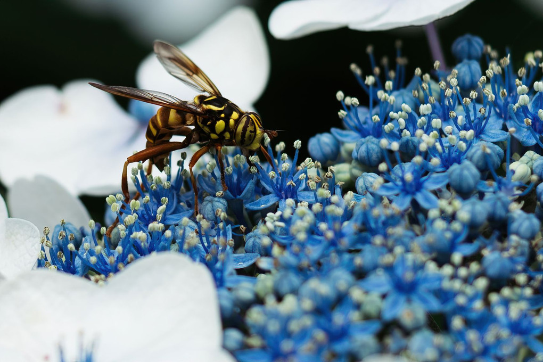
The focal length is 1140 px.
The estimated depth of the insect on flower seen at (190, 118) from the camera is 115 mm.
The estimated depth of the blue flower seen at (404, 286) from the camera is 87 mm.
